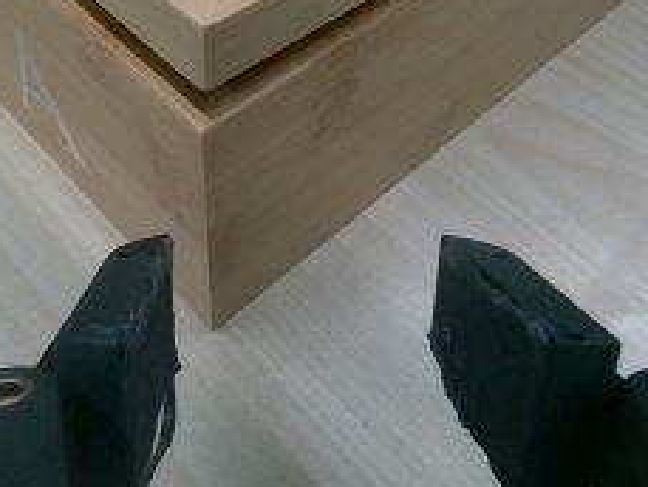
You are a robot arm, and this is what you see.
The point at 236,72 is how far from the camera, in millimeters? It's 89 mm away.
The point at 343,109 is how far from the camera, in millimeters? Close to 122 mm.
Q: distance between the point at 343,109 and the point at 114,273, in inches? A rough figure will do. Around 2 in, point to point.
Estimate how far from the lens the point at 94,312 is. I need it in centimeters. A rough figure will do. It's 7 cm away.
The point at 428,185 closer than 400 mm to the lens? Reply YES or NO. YES.
